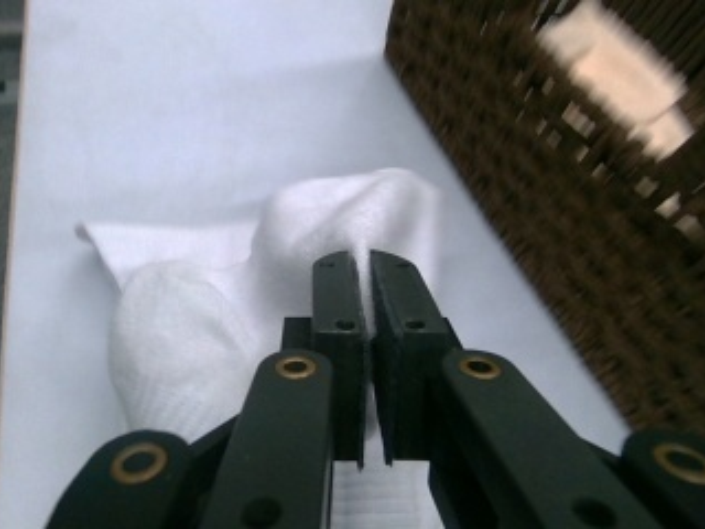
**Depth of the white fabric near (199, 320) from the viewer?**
15.6 centimeters

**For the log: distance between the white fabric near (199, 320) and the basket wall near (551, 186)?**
13.7 centimeters

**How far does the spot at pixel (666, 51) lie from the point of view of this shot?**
13.6 centimeters

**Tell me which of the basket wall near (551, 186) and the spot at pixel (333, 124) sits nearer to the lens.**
The basket wall near (551, 186)

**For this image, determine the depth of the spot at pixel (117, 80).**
24.1 centimeters

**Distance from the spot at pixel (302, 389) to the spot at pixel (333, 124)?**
19.8 centimeters

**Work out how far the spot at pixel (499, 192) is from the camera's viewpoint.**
21.2 centimeters

